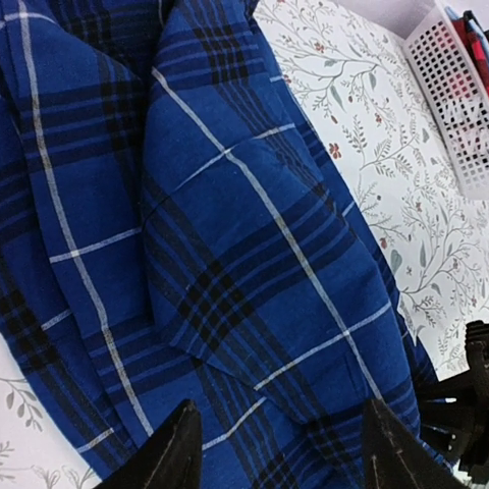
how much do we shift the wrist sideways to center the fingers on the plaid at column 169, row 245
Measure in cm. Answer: 5.2cm left
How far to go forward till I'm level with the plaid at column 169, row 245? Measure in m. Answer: 0.077m
